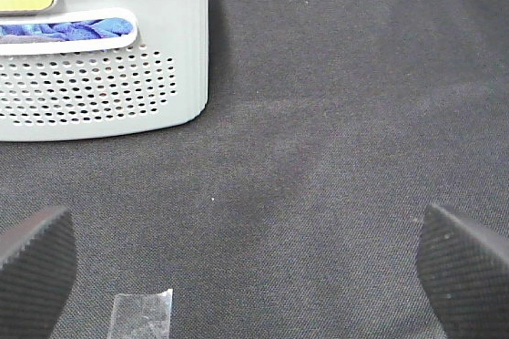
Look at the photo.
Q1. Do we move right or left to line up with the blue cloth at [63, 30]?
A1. left

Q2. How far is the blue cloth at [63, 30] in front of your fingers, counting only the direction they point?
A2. approximately 316 mm

